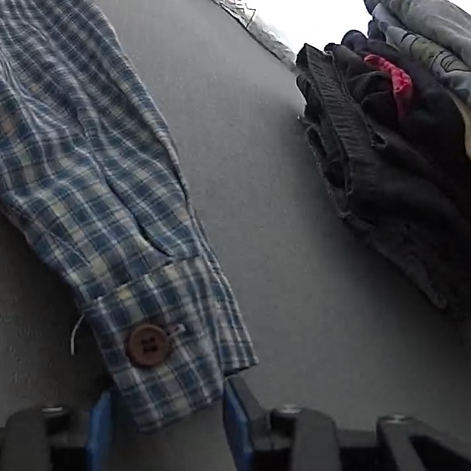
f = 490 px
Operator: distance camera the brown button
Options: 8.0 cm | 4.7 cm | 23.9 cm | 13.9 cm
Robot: 13.9 cm
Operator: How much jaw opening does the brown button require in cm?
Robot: 1.2 cm
